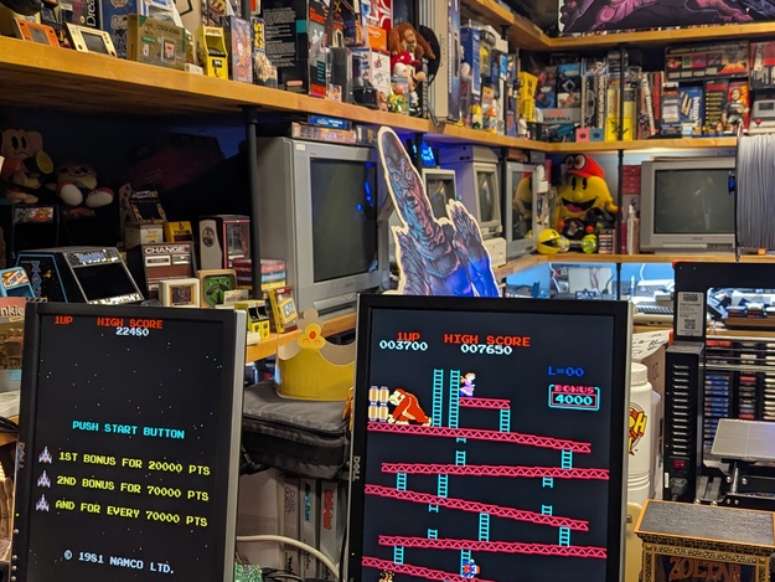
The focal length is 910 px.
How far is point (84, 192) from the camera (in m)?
1.840
